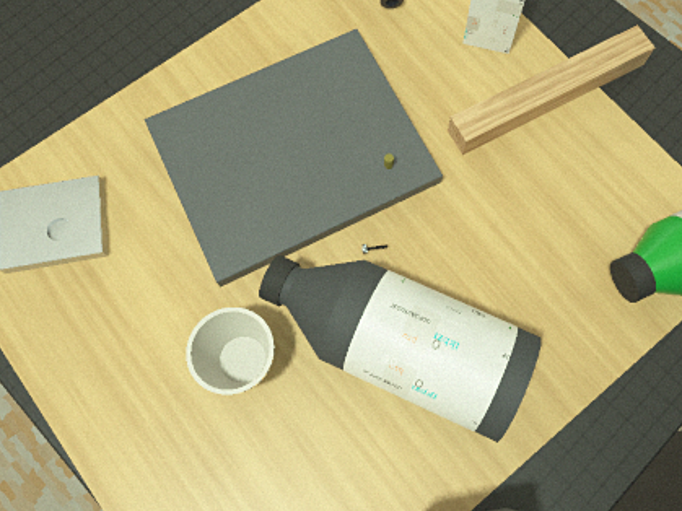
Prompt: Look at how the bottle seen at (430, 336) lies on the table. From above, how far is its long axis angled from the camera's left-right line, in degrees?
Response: 26

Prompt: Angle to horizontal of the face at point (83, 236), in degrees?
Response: 0

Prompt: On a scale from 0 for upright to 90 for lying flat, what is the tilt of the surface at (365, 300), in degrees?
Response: 82

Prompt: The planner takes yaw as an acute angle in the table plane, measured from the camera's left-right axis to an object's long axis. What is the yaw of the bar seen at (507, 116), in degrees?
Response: 27

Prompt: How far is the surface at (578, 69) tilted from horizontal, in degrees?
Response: 0

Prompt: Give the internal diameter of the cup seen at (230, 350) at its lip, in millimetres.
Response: 47

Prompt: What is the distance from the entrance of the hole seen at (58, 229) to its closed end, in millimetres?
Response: 4

